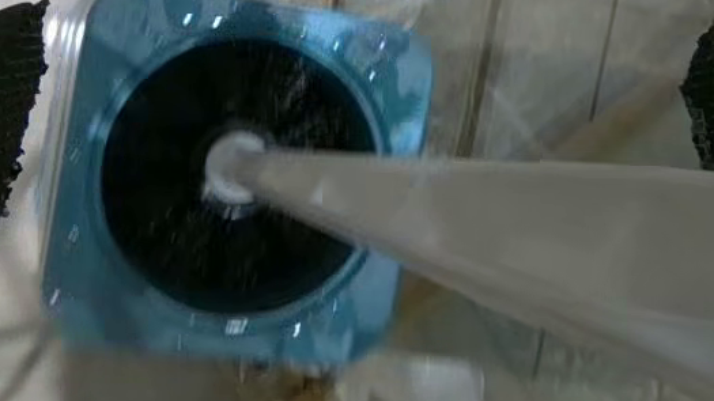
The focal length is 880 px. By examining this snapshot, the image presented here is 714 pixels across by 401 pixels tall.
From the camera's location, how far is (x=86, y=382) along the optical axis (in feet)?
1.362

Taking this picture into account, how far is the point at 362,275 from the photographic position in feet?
0.855

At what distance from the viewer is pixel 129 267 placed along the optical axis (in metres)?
0.239

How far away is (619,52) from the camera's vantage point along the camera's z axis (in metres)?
0.466

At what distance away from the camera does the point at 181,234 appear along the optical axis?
246 millimetres

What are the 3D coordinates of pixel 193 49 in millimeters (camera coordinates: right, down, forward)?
(-45, -41, 232)

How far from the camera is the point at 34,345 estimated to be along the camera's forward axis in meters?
0.403

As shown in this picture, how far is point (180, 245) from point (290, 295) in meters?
0.035

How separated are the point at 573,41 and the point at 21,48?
384mm

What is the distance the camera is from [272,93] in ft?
0.811

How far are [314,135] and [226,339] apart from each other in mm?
63

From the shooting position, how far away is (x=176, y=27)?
22.7 cm

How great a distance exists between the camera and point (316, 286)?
0.258m

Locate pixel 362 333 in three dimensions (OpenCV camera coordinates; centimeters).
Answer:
(0.0, 3.8, 26.2)

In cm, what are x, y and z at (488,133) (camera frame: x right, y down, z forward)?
(6.4, -3.4, 44.6)
